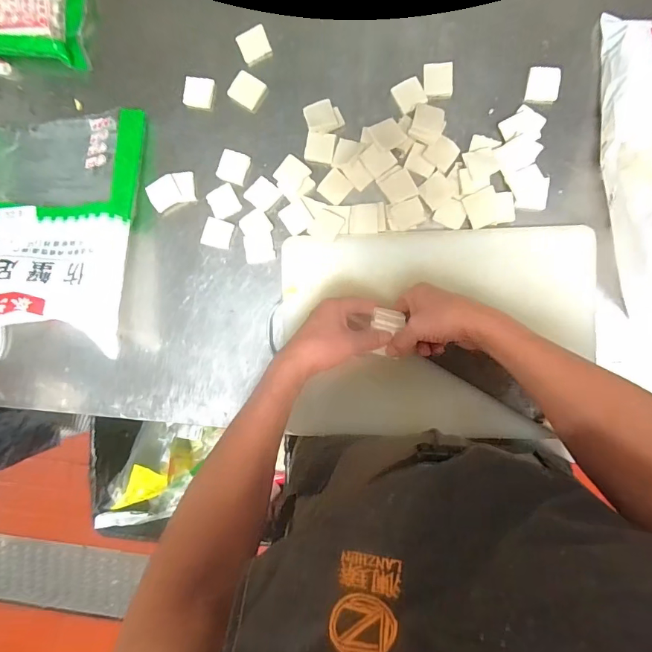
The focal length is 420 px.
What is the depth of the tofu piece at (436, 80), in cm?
60.7
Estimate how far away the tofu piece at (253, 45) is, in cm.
63.7
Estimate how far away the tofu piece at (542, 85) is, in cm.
59.1
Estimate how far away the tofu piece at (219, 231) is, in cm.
65.1
